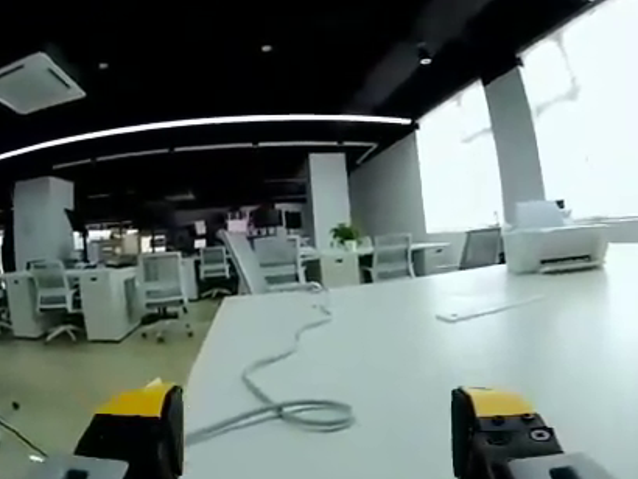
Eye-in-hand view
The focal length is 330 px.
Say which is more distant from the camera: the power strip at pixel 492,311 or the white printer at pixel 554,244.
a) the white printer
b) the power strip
a
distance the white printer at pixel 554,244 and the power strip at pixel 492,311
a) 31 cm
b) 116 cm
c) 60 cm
c
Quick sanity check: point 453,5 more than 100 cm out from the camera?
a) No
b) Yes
b
